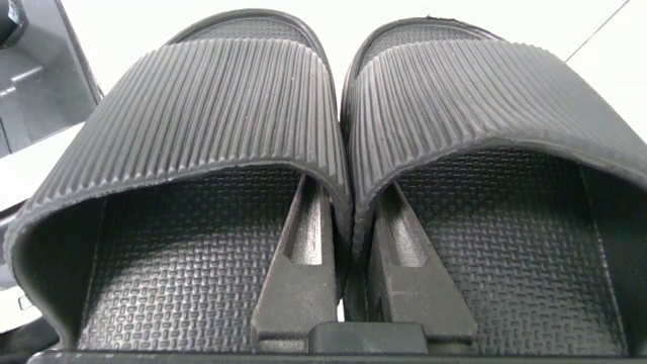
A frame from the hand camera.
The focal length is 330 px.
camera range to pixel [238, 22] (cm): 16.0
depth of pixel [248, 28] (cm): 15.5
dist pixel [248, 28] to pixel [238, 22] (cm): 0.9
